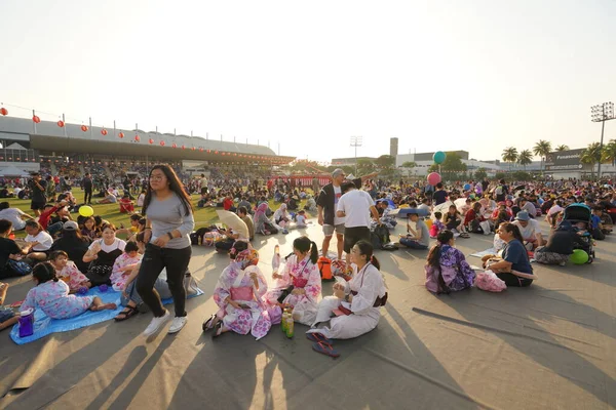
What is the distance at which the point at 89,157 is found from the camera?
42.8 m

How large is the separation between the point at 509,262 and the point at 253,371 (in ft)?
14.5

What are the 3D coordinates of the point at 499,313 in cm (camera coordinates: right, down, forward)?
(262, 148, 393)

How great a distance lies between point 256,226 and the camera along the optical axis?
9.63 metres

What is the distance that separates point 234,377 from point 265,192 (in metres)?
17.8

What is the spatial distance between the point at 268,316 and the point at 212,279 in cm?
221

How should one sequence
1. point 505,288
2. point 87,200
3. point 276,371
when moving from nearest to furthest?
point 276,371
point 505,288
point 87,200

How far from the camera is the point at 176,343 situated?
322 centimetres

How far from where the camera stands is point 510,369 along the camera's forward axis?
2762 millimetres

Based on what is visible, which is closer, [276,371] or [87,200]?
[276,371]

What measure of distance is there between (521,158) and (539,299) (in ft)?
271

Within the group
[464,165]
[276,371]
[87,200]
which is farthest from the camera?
[464,165]

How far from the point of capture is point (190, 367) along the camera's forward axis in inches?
110

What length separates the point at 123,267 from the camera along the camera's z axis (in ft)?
15.6

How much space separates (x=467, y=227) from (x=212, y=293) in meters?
8.55

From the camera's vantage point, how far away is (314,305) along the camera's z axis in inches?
146

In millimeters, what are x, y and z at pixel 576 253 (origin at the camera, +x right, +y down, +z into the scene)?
(5610, 1019, 6000)

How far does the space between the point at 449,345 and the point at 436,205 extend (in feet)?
27.3

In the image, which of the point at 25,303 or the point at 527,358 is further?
the point at 25,303

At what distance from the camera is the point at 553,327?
139 inches

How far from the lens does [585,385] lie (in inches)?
99.6

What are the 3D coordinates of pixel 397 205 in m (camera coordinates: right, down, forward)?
(4.97, 0.03, 15.90)

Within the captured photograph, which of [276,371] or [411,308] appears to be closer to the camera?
[276,371]
